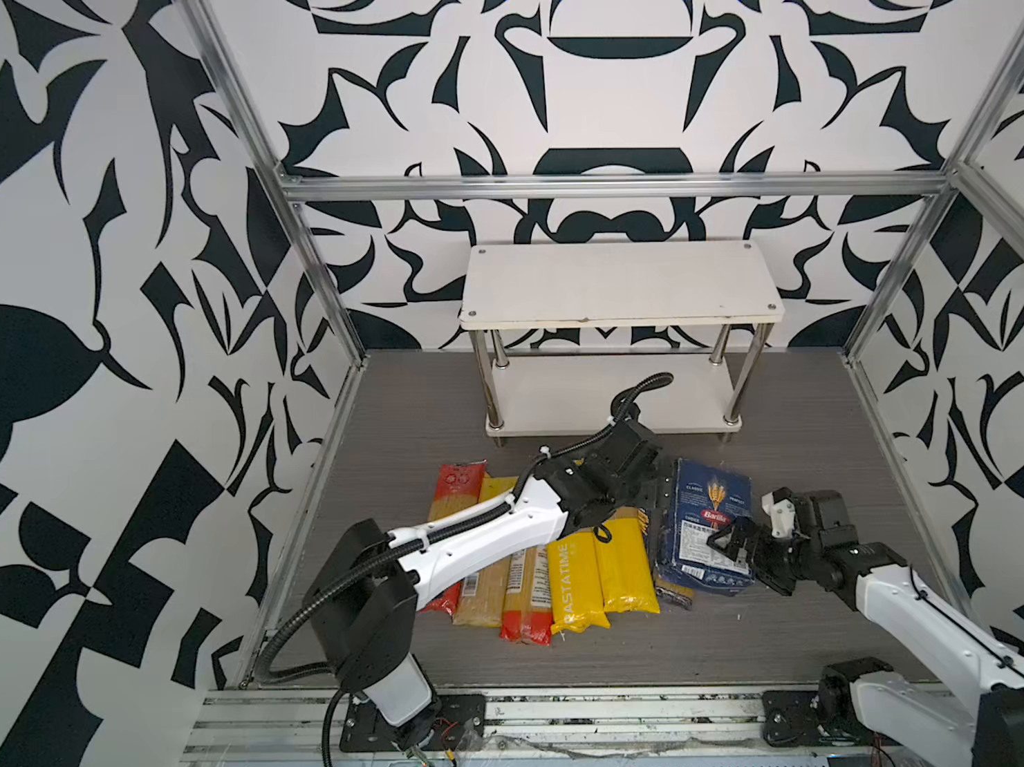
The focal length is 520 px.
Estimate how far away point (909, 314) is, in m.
1.082
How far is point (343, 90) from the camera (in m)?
0.837
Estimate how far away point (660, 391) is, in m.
0.663
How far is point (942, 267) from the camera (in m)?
0.980
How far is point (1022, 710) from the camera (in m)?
0.412
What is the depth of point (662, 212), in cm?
101.9
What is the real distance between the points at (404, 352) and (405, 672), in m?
0.844
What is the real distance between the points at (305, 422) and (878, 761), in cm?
108.5
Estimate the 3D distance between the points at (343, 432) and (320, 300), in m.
0.288
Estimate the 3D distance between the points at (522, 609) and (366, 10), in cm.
91.6
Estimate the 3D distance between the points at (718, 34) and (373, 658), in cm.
92.3
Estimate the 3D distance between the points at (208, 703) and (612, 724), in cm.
59.9
